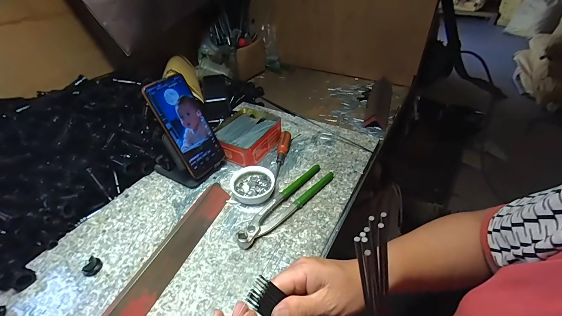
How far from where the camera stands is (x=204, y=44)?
77.7 centimetres

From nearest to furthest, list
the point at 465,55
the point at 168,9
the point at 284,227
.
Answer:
the point at 284,227, the point at 168,9, the point at 465,55

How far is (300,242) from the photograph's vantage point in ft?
1.314

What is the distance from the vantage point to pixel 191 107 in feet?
1.585

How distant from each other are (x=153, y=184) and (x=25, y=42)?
36.1cm

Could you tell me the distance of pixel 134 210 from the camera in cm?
46.4

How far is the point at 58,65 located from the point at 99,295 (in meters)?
0.476

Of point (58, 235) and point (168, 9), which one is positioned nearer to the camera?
point (58, 235)

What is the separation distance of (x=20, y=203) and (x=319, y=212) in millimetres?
452

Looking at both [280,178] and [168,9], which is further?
[168,9]

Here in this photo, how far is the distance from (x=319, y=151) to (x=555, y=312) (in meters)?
0.398

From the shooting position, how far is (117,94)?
60.7 centimetres

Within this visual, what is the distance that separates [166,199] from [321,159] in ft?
0.951

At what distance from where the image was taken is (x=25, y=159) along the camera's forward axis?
444mm

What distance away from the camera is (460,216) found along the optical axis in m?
0.374

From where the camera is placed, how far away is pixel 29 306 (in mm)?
349

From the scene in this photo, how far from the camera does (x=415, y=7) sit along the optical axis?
83.0 cm

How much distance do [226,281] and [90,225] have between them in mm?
252

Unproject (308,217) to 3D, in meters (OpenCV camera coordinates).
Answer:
(0.043, 0.092, 0.434)

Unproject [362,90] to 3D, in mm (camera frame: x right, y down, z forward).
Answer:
(235, -195, 808)

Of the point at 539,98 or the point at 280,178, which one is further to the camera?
the point at 539,98

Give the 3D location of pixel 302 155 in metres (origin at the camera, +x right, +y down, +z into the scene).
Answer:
(0.043, -0.005, 0.553)

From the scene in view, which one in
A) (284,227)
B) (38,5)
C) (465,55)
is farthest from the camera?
(465,55)
